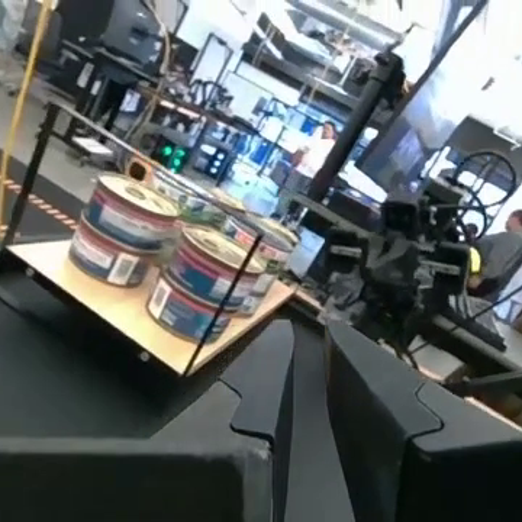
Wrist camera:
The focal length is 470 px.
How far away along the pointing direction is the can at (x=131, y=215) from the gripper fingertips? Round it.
Around 31 cm
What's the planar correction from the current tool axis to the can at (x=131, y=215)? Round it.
13 cm to the left / 5 cm down
